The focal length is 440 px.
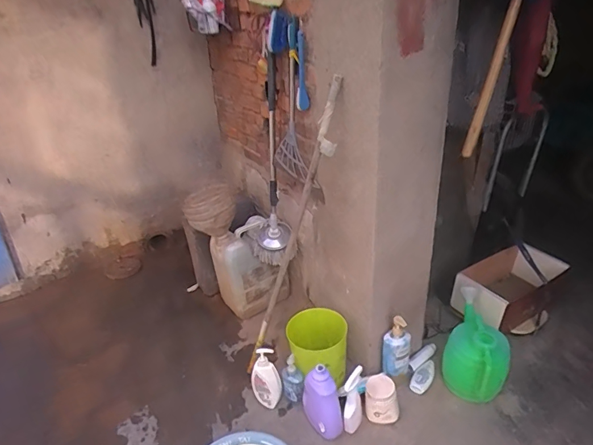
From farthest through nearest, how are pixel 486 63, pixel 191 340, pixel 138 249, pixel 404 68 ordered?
pixel 138 249
pixel 191 340
pixel 486 63
pixel 404 68

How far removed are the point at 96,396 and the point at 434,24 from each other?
1.825 meters

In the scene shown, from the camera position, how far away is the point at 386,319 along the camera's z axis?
154.7cm

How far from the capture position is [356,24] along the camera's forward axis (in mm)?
1194

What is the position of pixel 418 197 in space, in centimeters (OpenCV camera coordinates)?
(38.5, -7.8, 137.1)

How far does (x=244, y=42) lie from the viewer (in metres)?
1.910

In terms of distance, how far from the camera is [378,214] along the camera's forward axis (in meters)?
1.339

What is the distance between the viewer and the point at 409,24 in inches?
44.29

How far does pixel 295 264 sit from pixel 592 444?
1226 millimetres

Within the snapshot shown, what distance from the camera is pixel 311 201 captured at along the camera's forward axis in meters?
1.700

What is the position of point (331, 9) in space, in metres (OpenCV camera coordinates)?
(0.104, -0.635, 1.298)

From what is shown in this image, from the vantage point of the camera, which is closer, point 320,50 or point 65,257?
point 320,50

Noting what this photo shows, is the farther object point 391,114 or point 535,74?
point 535,74

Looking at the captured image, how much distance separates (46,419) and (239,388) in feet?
2.495

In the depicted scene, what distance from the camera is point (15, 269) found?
236.1cm

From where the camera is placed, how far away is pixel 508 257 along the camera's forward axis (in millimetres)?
1986

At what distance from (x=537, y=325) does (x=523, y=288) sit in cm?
24.5

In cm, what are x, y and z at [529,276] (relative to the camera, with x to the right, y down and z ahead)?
(107.4, 24.7, 200.6)

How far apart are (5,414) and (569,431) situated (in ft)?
6.745

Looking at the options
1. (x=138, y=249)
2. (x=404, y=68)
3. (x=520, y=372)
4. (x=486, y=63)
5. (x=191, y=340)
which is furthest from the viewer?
(x=138, y=249)

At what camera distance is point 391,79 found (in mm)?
1179

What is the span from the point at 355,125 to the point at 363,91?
10.4 cm

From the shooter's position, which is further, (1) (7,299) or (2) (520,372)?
(1) (7,299)
